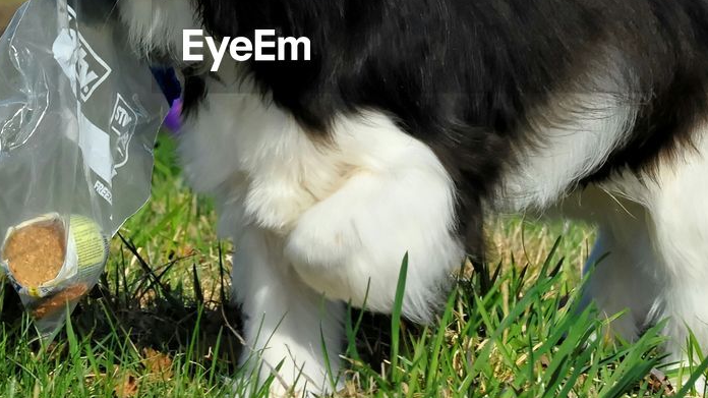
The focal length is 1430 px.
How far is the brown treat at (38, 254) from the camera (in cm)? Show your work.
Endpoints: (33, 220), (33, 290)
Real size ≈ 14.8 cm
Size in pixels = 290 - 220 = 70 px
Distance from the camera = focal length × real size / size in pixels = 1430 × 14.8 / 70 = 302.3 cm
